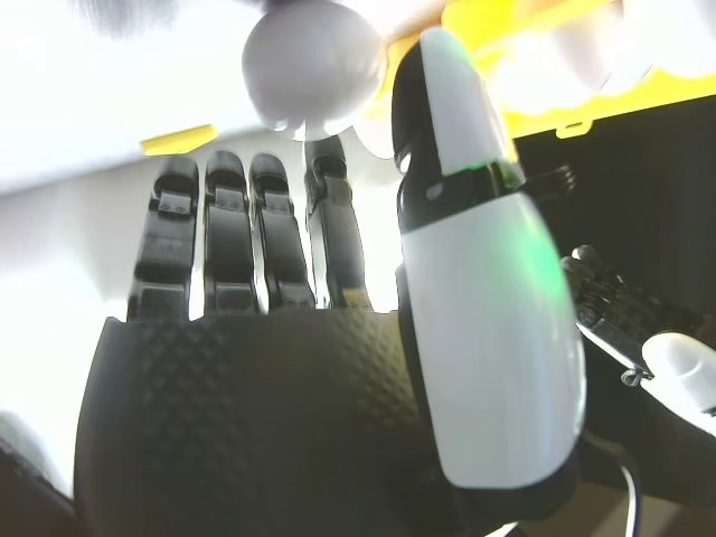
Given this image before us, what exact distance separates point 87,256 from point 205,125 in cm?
18.0

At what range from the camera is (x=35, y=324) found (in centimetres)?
32.0

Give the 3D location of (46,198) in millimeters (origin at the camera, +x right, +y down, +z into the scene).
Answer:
(-286, -73, 309)

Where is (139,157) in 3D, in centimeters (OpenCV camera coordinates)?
(-20.7, -11.3, 32.3)

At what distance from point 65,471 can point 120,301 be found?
18.5cm

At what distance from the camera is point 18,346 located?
31.7cm

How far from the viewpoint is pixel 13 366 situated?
12.50 inches

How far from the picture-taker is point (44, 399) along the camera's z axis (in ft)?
1.08

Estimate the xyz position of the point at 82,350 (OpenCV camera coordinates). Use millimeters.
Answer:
(-275, 71, 338)

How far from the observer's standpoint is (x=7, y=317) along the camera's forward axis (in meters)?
0.31

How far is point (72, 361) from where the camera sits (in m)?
0.34

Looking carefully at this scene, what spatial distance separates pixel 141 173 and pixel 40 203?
0.09 m

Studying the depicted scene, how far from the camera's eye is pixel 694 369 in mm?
209

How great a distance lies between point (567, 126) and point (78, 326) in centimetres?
46.4

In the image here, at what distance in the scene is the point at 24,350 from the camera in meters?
0.32

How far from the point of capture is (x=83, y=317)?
335 millimetres

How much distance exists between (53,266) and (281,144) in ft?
0.83

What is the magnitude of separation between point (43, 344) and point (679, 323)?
0.56 m
